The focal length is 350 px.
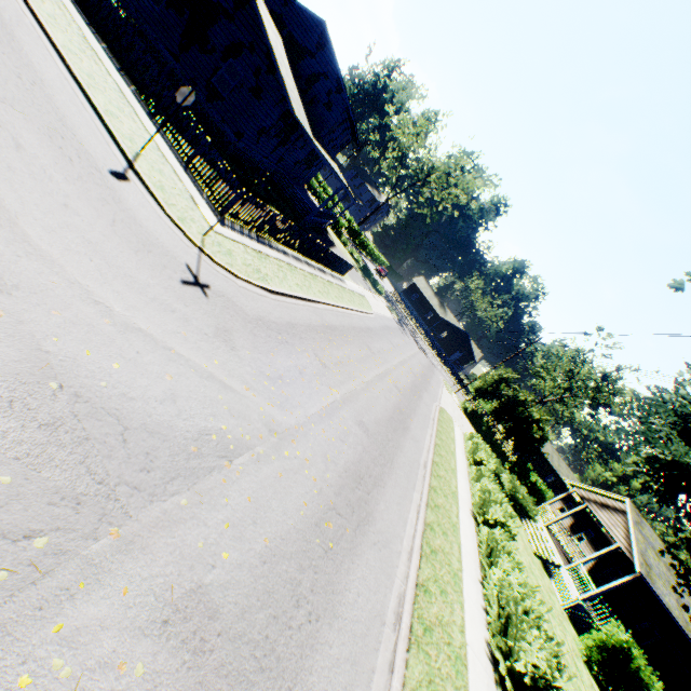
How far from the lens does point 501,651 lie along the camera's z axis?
9.12 metres

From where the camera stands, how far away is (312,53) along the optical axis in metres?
26.5

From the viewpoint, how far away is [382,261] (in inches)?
3054

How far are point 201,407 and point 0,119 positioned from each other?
6354mm

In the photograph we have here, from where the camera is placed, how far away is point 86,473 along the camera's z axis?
151 inches

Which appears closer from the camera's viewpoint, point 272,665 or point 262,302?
point 272,665

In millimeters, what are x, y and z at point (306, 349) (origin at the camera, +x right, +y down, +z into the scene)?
(-1317, 126, 11547)

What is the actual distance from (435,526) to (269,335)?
799cm

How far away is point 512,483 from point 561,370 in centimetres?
3337

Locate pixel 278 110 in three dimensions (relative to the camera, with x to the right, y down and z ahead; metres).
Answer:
(-3.88, -13.51, 19.88)

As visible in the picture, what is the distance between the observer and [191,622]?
3793 millimetres

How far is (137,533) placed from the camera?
389 centimetres

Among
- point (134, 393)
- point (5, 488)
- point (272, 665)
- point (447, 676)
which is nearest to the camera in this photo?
point (5, 488)

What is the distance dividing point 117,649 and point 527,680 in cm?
939

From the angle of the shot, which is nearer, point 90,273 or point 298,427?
point 90,273

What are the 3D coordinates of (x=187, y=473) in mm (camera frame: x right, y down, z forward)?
(-2239, 1811, 4891)

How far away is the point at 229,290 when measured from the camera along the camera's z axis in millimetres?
9469

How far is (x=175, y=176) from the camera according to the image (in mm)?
11141

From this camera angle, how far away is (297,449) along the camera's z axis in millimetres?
7496

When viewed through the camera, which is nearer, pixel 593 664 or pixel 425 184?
pixel 593 664

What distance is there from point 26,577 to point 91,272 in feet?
14.6

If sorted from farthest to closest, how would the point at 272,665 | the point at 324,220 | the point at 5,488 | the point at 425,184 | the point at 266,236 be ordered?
the point at 425,184, the point at 324,220, the point at 266,236, the point at 272,665, the point at 5,488

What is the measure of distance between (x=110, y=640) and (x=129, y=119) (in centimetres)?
1335
